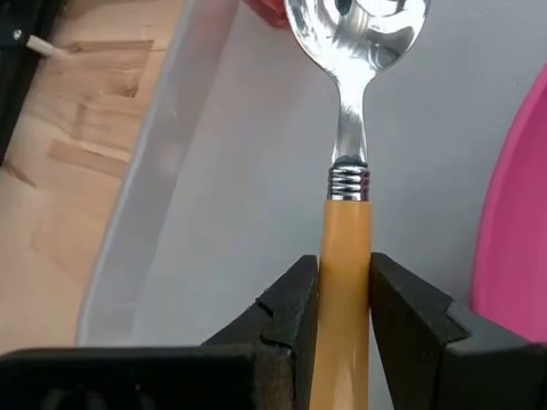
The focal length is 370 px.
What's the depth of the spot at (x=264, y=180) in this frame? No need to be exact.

18cm

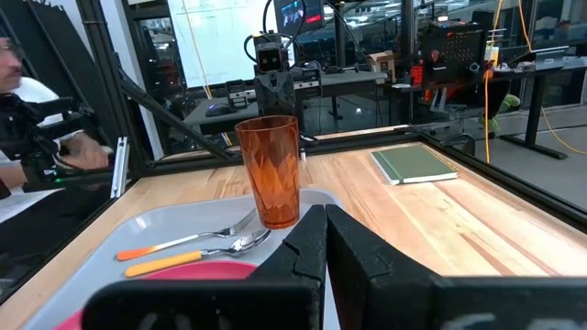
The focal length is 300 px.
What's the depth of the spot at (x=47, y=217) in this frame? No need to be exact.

58cm

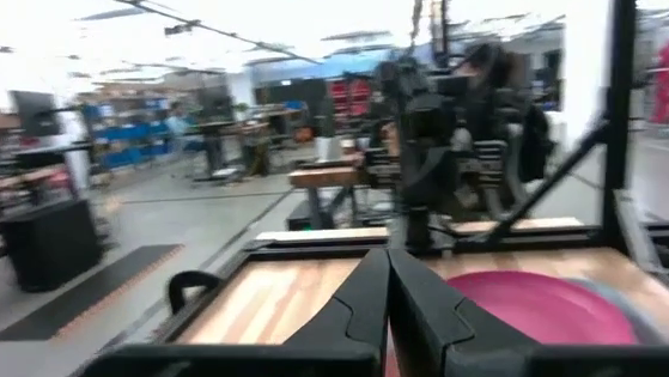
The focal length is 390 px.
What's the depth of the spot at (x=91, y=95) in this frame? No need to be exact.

507cm

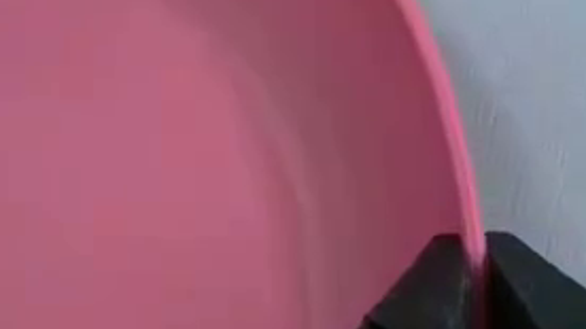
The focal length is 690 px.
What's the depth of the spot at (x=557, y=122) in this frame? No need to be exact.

13cm

